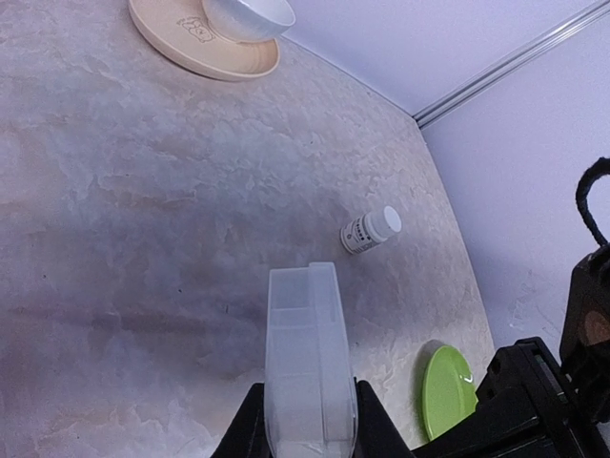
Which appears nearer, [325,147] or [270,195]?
[270,195]

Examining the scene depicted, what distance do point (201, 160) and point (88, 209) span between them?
0.353ft

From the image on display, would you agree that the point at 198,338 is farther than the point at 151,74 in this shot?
No

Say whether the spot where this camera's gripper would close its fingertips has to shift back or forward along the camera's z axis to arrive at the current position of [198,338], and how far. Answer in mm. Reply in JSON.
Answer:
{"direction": "forward", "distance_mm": 113}

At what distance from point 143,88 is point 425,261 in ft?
1.383

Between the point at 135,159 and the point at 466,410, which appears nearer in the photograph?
the point at 135,159

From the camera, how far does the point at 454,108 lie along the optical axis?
0.747 metres

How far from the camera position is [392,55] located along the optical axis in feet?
1.914

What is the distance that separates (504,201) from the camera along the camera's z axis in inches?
25.47

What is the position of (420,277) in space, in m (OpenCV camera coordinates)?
(0.158, 0.066, 0.445)

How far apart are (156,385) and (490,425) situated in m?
0.177

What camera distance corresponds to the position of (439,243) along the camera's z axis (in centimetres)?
54.0

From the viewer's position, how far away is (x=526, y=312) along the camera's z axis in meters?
0.587

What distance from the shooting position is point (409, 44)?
560 millimetres

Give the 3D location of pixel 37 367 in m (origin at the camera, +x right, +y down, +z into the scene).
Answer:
(-0.145, 0.074, 0.130)

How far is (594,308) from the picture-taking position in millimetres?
64

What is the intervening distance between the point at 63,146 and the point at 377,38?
54.3 centimetres

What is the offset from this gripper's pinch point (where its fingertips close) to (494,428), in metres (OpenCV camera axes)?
(0.068, 0.023, 0.002)

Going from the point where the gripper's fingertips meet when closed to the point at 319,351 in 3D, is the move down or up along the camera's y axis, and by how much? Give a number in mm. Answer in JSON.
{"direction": "up", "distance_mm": 19}

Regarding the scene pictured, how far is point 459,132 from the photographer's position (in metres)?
0.738

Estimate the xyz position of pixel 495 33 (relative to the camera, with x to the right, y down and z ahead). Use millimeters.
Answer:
(394, -408, 543)

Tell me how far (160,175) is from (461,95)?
29.00 inches

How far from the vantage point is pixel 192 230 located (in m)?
0.237

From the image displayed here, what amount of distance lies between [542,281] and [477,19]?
0.539 meters

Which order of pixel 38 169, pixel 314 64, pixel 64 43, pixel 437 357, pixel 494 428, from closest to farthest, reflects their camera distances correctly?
pixel 494 428 < pixel 38 169 < pixel 64 43 < pixel 437 357 < pixel 314 64

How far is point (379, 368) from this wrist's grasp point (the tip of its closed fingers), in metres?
0.248

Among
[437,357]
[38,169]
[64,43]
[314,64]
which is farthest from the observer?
[314,64]
